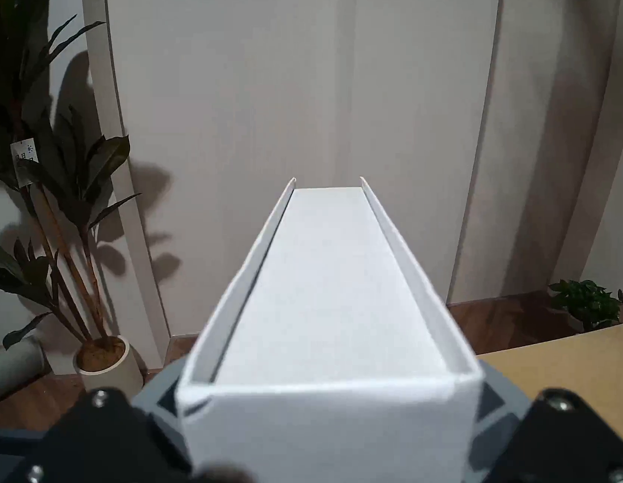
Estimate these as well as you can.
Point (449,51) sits 1.12 meters from the camera.
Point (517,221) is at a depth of 1.73 meters.
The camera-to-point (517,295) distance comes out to 1.97 meters.
